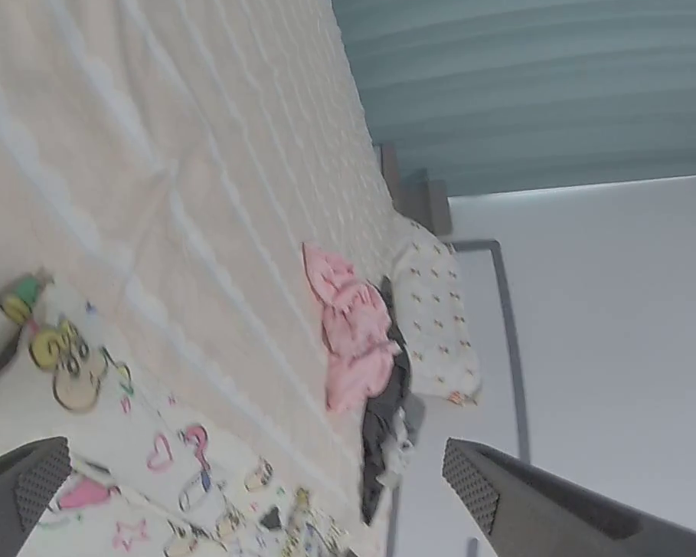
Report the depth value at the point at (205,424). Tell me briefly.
Measured from the camera, the point at (205,424) is 0.277 metres away.
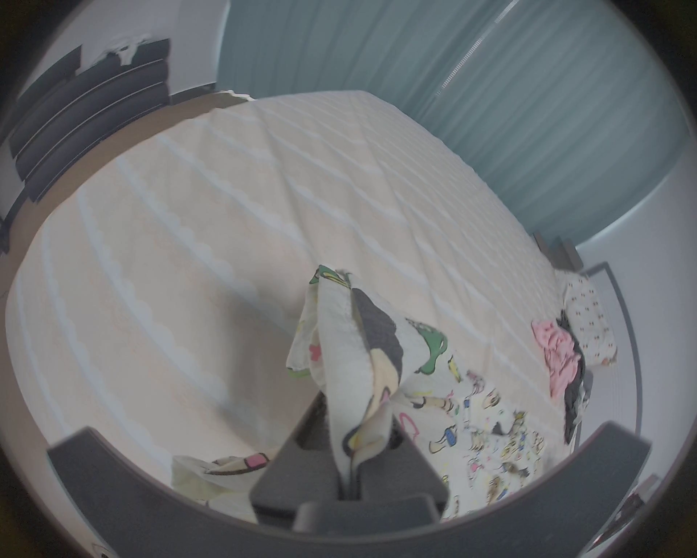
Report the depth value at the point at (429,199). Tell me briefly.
Measured from the camera, the point at (429,199) is 0.377 metres away.
